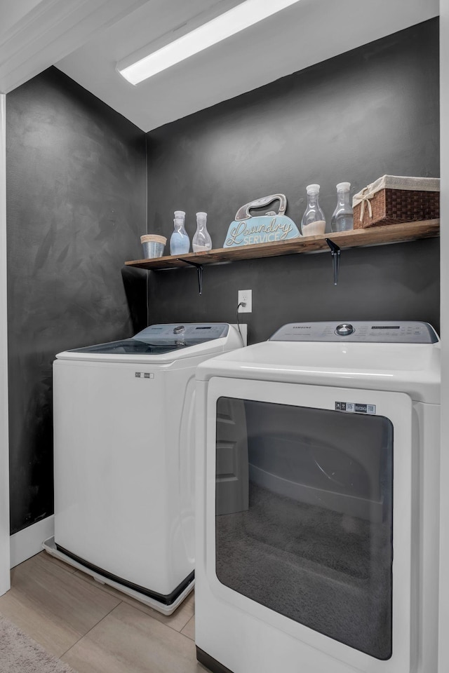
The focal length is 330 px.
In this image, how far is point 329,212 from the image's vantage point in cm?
175

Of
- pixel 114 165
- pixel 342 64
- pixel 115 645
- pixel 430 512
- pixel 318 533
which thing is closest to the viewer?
pixel 430 512

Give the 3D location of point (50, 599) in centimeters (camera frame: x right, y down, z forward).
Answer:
(-70, 107, 134)

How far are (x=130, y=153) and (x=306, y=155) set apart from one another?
3.96 ft

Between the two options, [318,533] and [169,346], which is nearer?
[318,533]

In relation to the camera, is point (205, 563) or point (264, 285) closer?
point (205, 563)

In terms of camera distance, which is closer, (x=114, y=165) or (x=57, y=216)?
(x=57, y=216)

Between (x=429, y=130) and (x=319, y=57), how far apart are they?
722mm

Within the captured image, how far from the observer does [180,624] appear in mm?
1242

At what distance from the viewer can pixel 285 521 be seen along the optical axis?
3.14 ft

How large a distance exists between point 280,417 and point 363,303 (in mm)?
960

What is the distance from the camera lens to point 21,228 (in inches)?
62.6

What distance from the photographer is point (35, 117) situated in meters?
1.66

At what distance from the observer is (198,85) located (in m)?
1.94

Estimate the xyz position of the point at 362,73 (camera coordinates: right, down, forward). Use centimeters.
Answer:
(69, -132, 167)

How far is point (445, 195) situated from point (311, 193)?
1096 mm

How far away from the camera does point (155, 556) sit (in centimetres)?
128

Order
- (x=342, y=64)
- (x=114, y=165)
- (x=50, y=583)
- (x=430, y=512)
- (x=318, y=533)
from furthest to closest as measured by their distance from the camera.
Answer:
(x=114, y=165) → (x=342, y=64) → (x=50, y=583) → (x=318, y=533) → (x=430, y=512)

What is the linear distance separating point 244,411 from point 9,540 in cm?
127

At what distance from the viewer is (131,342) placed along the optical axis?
6.13 feet

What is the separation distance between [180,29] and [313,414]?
1.78 m

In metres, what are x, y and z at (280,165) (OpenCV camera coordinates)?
(0.32, -0.98, 1.89)

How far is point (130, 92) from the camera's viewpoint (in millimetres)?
2000
